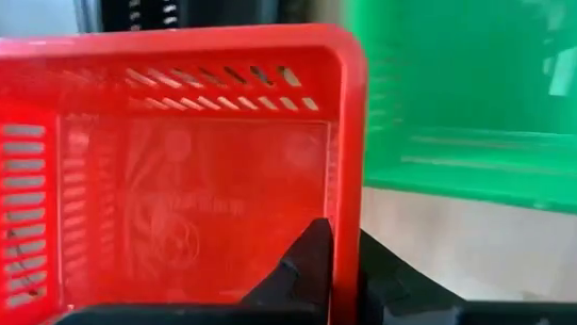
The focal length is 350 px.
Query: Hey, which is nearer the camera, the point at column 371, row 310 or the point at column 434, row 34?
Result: the point at column 371, row 310
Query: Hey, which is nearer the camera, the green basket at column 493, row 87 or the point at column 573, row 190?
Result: the point at column 573, row 190
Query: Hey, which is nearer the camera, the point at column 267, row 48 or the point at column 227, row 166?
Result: the point at column 267, row 48
